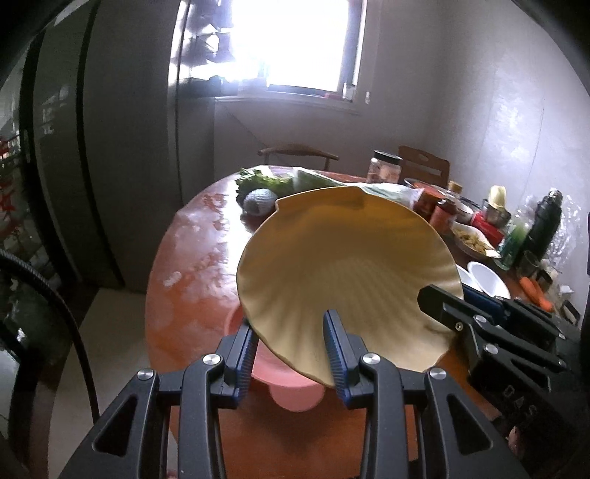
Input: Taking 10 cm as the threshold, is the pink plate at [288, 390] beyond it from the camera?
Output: Yes.
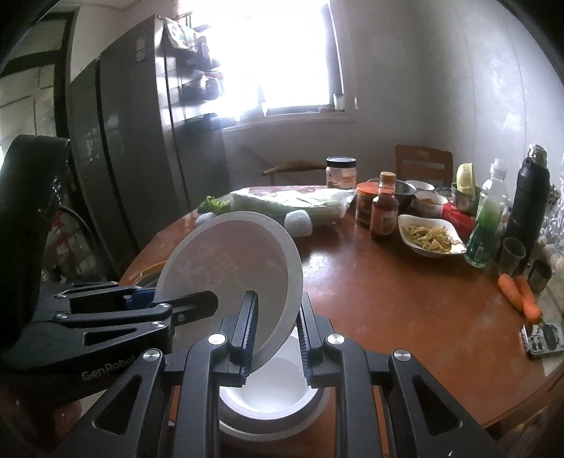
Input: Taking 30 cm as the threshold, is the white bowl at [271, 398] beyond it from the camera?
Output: No.
